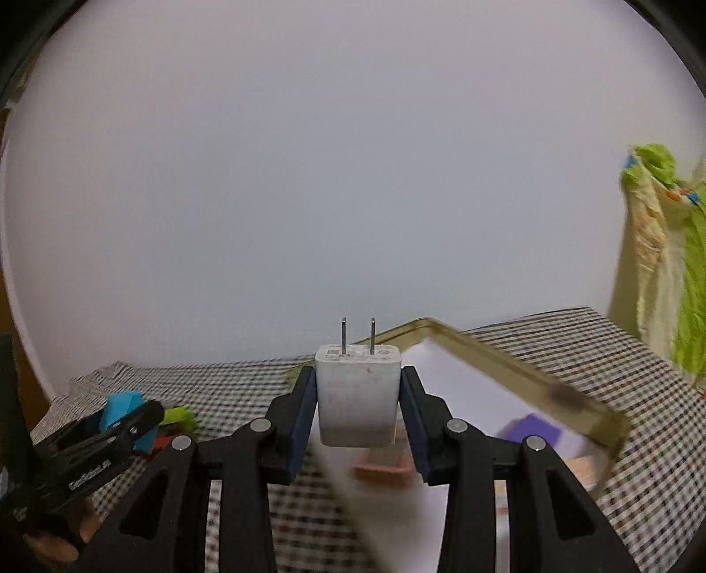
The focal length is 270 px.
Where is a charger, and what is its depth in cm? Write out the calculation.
Position in the image: (356, 377)
Endpoints: (316, 382), (399, 382)
Span in pixels = 399 - 316 = 83 px
True span ≈ 3.5 cm
Depth = focal length * true span / span in pixels = 270 * 3.5 / 83 = 11.4 cm
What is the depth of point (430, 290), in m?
0.378
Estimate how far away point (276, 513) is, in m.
0.164
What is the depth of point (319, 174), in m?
0.328
